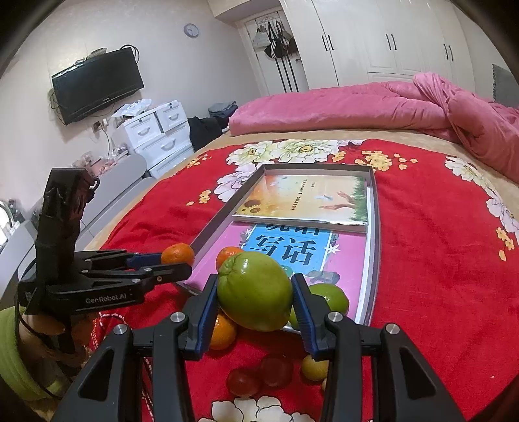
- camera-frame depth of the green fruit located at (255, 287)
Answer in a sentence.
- The z-distance from the camera to the green fruit located at (255, 287) is 90 millimeters.
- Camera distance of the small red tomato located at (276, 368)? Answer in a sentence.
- The small red tomato located at (276, 368) lies at roughly 134 millimeters from the camera.
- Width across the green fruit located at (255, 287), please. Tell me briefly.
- The green fruit located at (255, 287) is roughly 39 millimeters across.
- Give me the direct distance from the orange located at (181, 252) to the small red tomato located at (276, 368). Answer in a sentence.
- The small red tomato located at (276, 368) lies at a distance from the orange located at (181, 252) of about 145 millimeters.
